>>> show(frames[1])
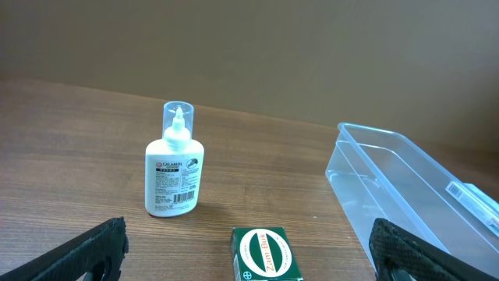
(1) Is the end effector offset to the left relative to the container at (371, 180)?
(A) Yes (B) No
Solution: (A) Yes
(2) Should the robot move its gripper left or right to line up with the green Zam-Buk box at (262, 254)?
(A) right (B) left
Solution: (A) right
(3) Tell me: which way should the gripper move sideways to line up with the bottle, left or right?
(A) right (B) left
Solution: (B) left
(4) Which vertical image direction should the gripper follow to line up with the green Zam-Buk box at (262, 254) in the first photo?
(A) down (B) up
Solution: (A) down
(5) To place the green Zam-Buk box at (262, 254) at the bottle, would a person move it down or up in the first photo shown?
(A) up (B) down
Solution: (A) up
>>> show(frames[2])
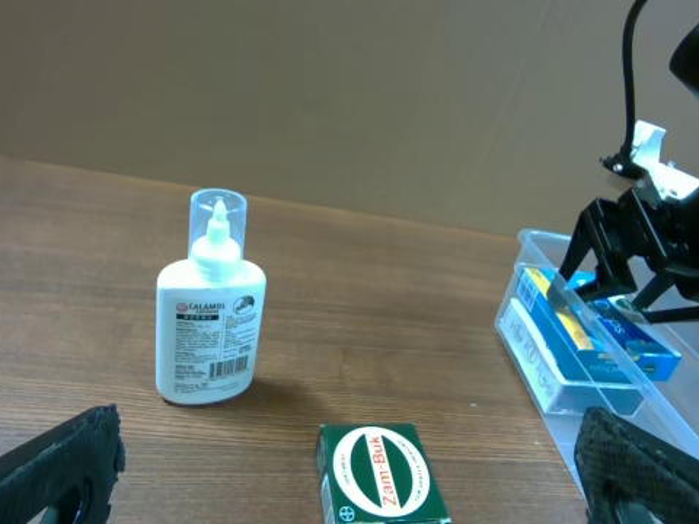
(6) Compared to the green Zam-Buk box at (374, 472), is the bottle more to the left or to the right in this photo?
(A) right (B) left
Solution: (B) left
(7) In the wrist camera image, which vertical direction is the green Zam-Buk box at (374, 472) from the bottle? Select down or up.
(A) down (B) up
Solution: (A) down
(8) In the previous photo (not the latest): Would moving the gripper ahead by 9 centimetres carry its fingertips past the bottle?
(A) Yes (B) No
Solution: (B) No
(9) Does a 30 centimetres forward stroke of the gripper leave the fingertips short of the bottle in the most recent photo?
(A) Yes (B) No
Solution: (B) No
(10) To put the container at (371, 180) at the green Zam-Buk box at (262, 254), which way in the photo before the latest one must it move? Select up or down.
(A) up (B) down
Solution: (B) down
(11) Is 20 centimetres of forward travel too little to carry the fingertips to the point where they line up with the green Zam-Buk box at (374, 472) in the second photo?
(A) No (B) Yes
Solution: (A) No
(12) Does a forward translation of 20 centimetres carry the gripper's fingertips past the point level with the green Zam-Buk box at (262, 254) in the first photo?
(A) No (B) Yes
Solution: (B) Yes
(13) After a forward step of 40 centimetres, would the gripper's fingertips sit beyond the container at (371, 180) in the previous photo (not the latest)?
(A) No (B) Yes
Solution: (B) Yes
